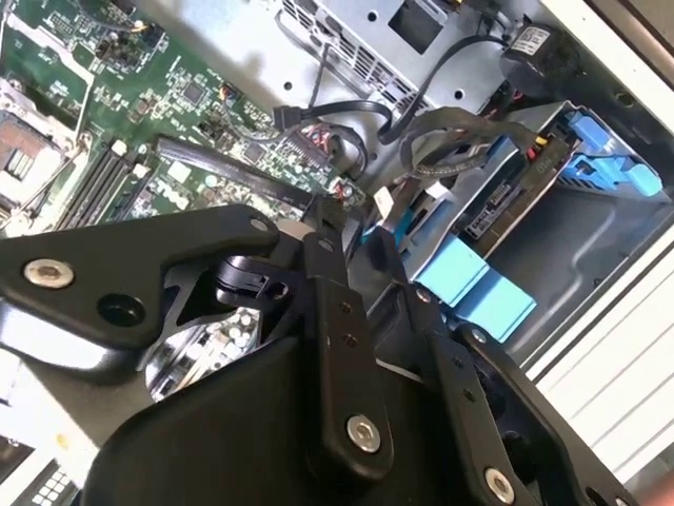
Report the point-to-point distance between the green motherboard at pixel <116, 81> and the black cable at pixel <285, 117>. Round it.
13 cm
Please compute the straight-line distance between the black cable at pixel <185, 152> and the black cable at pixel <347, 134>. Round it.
15 cm
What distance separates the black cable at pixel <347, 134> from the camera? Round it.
29 cm
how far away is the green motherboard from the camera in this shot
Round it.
29 cm
